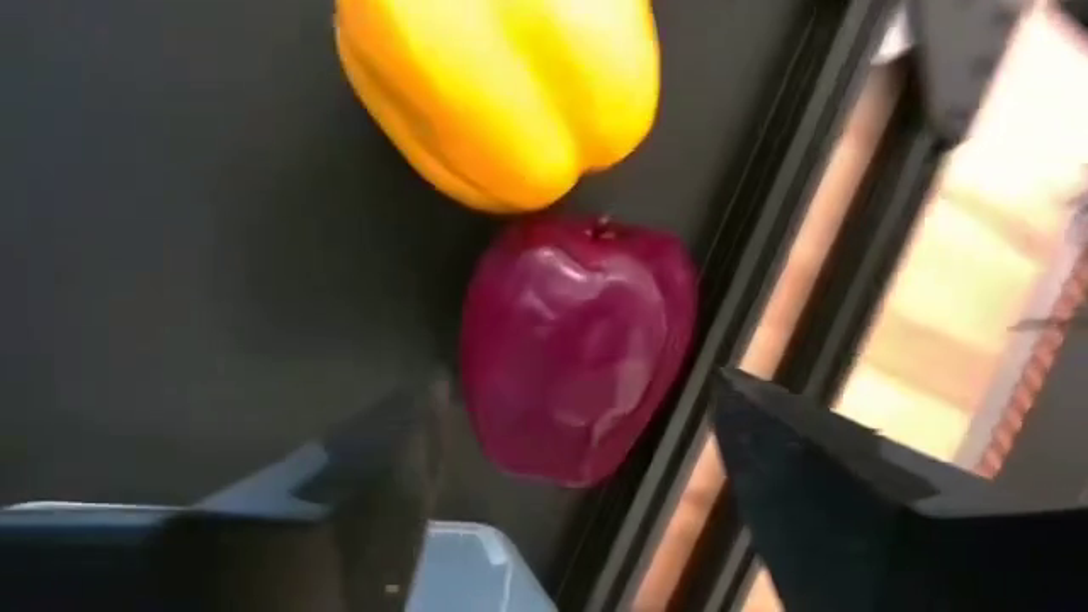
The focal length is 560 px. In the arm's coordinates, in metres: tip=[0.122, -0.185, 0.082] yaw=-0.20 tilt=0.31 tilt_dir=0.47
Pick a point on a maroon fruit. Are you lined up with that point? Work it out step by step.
Maroon fruit: at (578, 349)
Going straight down, the gripper lands at: (545, 353)
Offset right in the image ≈ 0.009 m
Offset up in the image ≈ 0.001 m
Image right, in the arm's axes = (cos(yaw), sin(yaw)) = (cos(-0.20), sin(-0.20)) = (0.980, -0.199)
Image up, in the arm's axes = (-sin(yaw), cos(yaw)) = (0.199, 0.980)
Move = offset right × image right + offset up × image up = 0.009 × (0.980, -0.199) + 0.001 × (0.199, 0.980) = (0.009, -0.001) m
Target = tip + move = (0.122, -0.185) + (0.009, -0.001) = (0.131, -0.186) m
Length of the move = √(0.009² + (-0.001)²) = 0.009 m
Lined up (within 0.02 m)? 0.009 < 0.02, so yes
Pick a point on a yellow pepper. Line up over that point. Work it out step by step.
Yellow pepper: at (502, 85)
Going straight down, the gripper lands at: (545, 353)
Offset right in the image ≈ -0.011 m
Offset up in the image ≈ 0.065 m
Image right, in the arm's axes = (cos(yaw), sin(yaw)) = (cos(-0.20), sin(-0.20)) = (0.980, -0.199)
Image up, in the arm's axes = (-sin(yaw), cos(yaw)) = (0.199, 0.980)
Move = offset right × image right + offset up × image up = -0.011 × (0.980, -0.199) + 0.065 × (0.199, 0.980) = (0.002, 0.066) m
Target = tip + move = (0.122, -0.185) + (0.002, 0.066) = (0.124, -0.119) m
Length of the move = √(0.002² + 0.066²) = 0.066 m
Lined up before moving (within 0.02 m)? 0.066 ≥ 0.02, so no
